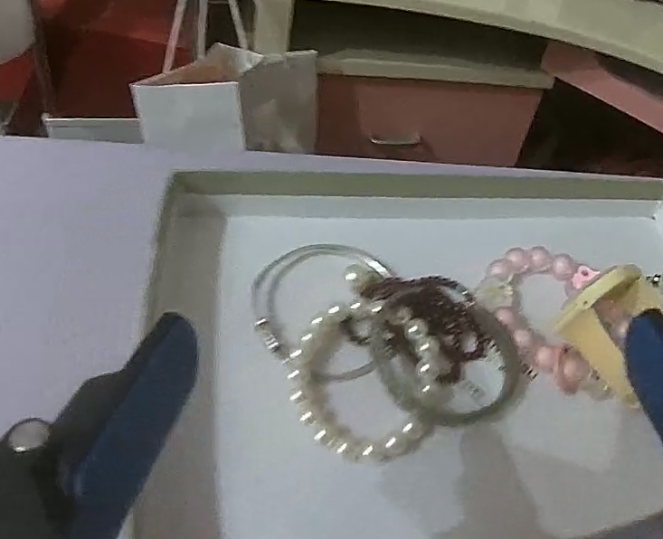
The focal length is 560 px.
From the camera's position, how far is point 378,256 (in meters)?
0.275

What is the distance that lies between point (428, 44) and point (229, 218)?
0.456 metres

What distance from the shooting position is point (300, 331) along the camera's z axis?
244 millimetres

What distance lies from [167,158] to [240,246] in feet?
0.264

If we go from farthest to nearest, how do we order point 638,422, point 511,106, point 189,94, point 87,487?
point 511,106
point 189,94
point 638,422
point 87,487

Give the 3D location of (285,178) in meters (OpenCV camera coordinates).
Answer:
(-0.023, -0.045, 0.274)

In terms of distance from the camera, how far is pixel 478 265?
0.908ft

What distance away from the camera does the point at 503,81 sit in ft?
2.091

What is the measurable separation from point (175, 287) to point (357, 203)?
0.103 meters

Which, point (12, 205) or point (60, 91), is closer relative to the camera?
point (12, 205)

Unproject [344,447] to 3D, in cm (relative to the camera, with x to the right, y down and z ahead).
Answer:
(0.3, 7.0, 20.9)

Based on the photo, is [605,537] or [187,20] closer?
[605,537]

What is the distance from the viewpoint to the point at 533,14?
0.547m

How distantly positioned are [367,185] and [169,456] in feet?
0.534

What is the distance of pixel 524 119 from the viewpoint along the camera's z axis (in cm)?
69.0

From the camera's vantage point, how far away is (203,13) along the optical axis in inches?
19.87

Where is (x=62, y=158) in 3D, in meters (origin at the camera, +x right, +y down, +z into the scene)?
(-0.160, -0.058, 0.296)

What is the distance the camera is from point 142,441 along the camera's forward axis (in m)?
0.094

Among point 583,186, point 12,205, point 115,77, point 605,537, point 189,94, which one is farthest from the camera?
point 115,77

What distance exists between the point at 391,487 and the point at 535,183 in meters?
0.184

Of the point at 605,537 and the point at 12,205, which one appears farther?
the point at 12,205

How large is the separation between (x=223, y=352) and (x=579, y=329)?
0.153 meters

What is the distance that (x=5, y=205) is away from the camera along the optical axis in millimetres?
269
